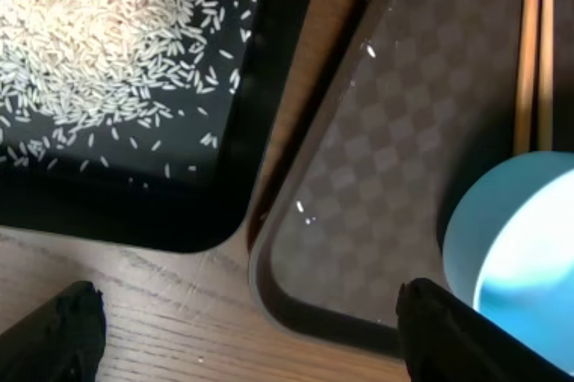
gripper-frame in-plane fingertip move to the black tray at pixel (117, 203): 6.0 centimetres left / 5.7 centimetres down
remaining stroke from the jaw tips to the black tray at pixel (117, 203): 12.0 centimetres
